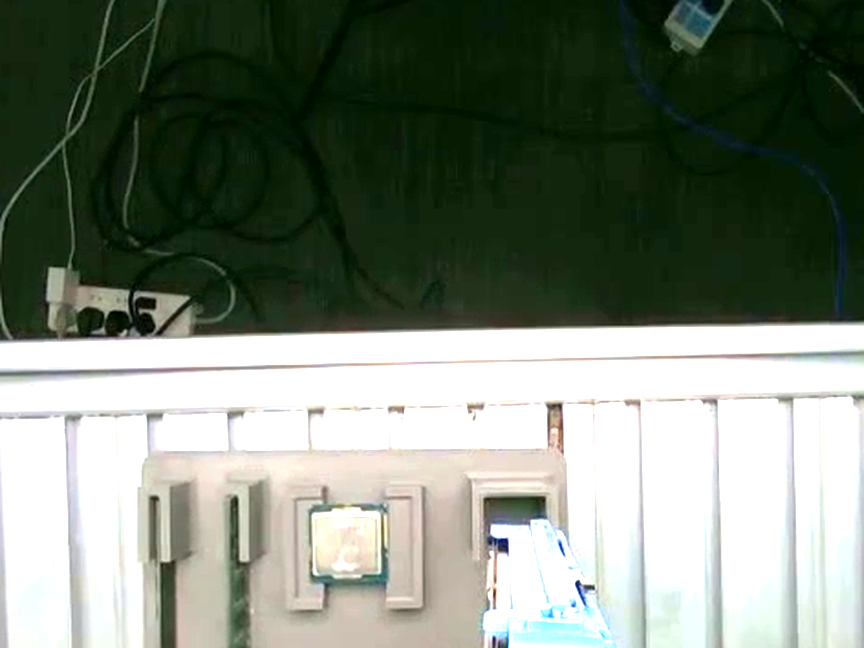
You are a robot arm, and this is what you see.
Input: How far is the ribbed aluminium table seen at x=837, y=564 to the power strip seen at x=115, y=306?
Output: ~114.9 centimeters
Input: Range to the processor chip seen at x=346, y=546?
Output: Somewhere near 34.2 centimeters.
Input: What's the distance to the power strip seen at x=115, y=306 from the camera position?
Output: Approximately 116.0 centimeters.
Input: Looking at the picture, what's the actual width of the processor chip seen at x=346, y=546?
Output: About 3.6 centimeters.
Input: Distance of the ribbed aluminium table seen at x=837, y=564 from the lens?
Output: About 37.6 centimeters from the camera.
